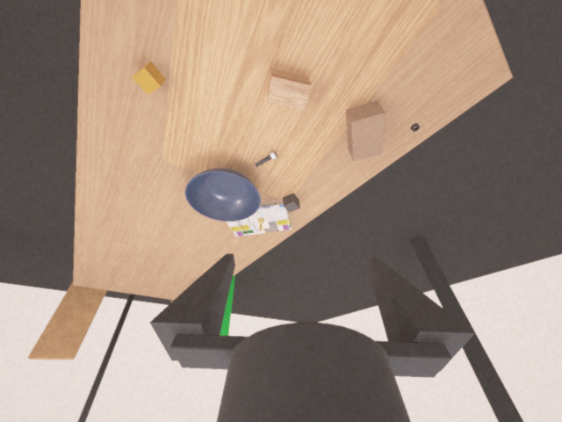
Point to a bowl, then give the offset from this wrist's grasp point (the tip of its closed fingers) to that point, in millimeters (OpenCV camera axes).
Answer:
[223,194], offset (-155, -74, 375)

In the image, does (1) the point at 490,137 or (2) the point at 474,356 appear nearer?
(1) the point at 490,137

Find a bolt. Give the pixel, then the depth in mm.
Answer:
(267,158), 428 mm

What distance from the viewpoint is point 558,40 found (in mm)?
988

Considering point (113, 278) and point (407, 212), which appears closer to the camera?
point (113, 278)

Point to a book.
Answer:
[270,217]

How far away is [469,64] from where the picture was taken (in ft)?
1.06

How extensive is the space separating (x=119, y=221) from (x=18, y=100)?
122.1 cm

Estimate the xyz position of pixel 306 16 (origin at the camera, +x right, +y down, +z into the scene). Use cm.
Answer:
(3.3, -25.3, 27.3)

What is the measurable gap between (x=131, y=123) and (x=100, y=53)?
0.10 meters

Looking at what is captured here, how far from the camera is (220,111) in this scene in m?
0.36

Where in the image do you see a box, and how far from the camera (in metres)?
[365, 130], 0.354 metres

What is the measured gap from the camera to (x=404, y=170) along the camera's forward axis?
62.23 inches

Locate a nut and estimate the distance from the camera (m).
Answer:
(414, 126), 0.392 m

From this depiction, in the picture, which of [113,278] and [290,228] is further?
[113,278]

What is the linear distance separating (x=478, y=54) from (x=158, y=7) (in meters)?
0.45

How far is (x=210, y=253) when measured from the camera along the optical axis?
75.7cm

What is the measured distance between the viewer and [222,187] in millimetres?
500

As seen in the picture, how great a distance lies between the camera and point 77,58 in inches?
38.34

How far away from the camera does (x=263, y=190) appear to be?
0.52 m

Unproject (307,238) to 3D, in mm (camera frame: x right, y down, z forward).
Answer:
(291, 301, 2284)

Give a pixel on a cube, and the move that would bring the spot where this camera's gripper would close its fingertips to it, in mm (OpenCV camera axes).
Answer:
(148, 78), offset (-201, -222, 156)

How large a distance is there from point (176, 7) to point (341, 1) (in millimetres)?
206
